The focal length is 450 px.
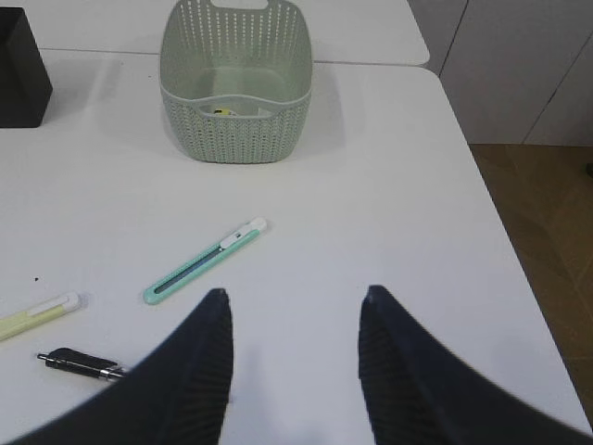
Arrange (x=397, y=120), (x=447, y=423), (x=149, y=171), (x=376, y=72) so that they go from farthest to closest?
(x=376, y=72)
(x=397, y=120)
(x=149, y=171)
(x=447, y=423)

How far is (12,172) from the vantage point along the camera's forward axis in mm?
461

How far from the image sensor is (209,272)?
405mm

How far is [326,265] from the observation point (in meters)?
0.419

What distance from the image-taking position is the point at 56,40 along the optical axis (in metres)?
0.617

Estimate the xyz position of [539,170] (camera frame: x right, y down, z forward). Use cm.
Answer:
(82.8, -12.0, 157.2)

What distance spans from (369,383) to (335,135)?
44.8cm

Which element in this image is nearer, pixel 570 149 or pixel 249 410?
pixel 249 410

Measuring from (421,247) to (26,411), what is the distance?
1.144ft

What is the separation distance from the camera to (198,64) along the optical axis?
22.99 inches

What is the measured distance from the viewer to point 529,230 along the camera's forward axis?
139.9cm

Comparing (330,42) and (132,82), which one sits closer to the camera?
(132,82)

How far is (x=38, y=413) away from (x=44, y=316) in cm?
7.1

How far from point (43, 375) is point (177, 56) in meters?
0.354

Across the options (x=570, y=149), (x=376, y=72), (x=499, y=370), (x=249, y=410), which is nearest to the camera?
(x=249, y=410)

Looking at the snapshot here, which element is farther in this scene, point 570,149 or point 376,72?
point 570,149

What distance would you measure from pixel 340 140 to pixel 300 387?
288mm

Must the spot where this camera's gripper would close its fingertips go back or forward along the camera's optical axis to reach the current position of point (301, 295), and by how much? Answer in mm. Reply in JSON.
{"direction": "forward", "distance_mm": 277}

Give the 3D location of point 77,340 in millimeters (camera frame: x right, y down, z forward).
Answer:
(-172, 105, 356)

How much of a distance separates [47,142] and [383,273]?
14.90 inches

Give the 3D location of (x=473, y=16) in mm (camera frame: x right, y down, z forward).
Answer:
(477, -513, 1244)

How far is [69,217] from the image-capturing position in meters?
0.431

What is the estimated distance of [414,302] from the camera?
0.402 m

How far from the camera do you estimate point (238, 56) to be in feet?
1.956

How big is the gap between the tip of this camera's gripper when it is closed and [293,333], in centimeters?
26.6

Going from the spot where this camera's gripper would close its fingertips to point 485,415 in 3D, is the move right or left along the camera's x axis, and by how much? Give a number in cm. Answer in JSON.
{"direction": "right", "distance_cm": 2.8}

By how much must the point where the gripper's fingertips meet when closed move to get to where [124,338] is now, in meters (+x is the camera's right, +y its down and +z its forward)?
(-0.136, 0.080, 0.240)
